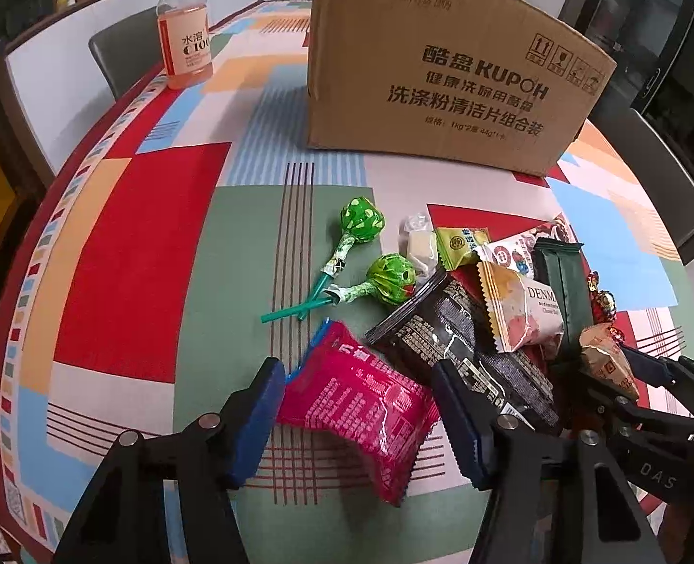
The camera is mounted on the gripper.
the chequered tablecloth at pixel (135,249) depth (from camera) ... 15.6 centimetres
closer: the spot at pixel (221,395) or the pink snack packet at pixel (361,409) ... the pink snack packet at pixel (361,409)
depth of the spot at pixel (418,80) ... 15.7 centimetres
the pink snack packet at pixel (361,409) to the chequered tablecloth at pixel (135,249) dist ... 16.7 centimetres
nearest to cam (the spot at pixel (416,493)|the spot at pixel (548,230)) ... the spot at pixel (416,493)
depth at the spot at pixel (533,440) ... 6.1 centimetres
